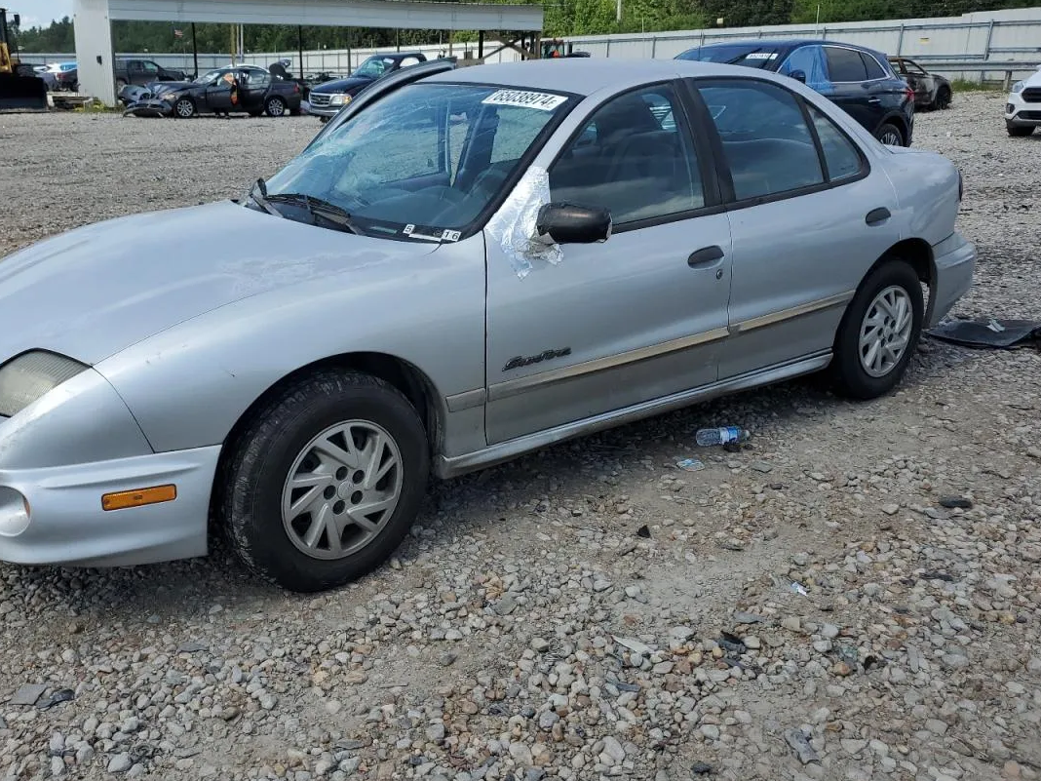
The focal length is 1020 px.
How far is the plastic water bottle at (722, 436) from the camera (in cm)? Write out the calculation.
Edges: (695, 436), (750, 435)
Physical size ≈ 23.7 cm
Size in the image = √((750 − 695)² + (436 − 435)²) = 55 px
Distance from the camera = focal length × physical size ÷ size in the image = 1020 × 23.7 ÷ 55 = 439.5 cm
